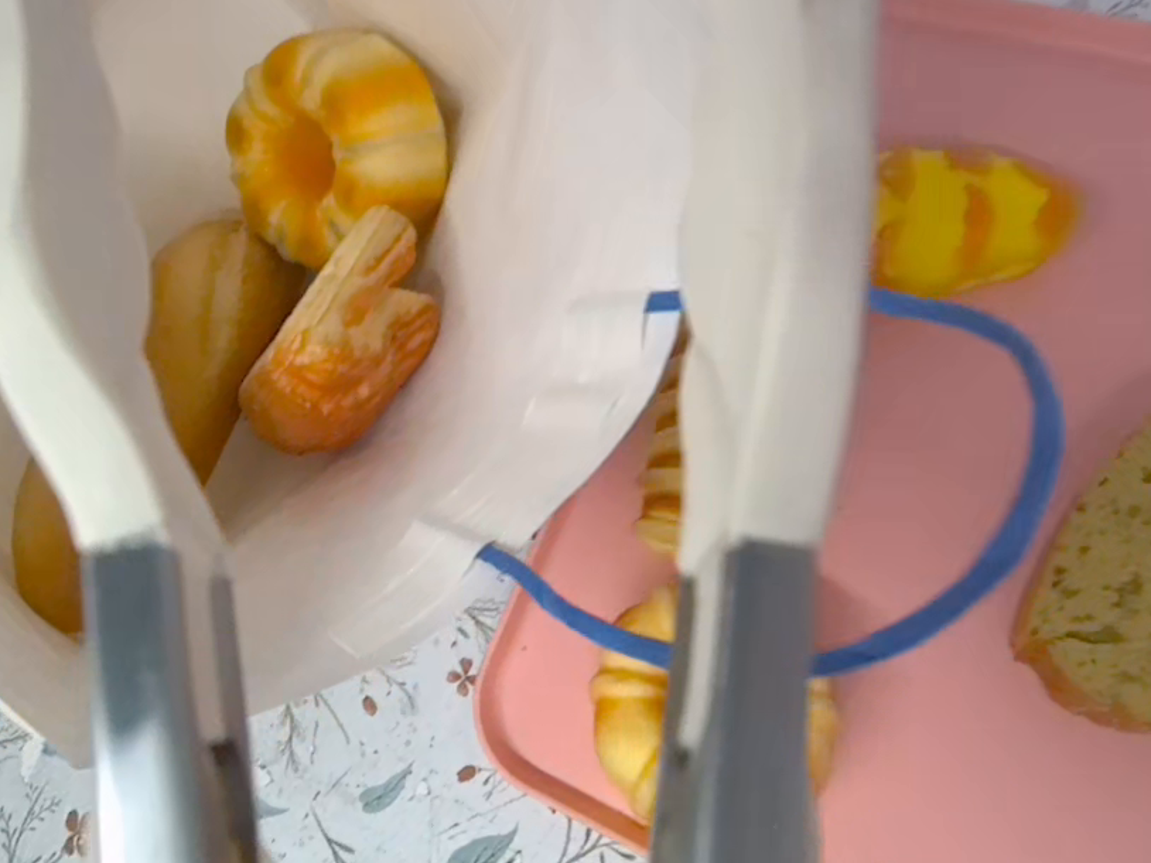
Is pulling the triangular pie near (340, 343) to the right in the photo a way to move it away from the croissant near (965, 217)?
No.
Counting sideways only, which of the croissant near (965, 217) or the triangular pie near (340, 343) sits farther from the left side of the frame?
The croissant.
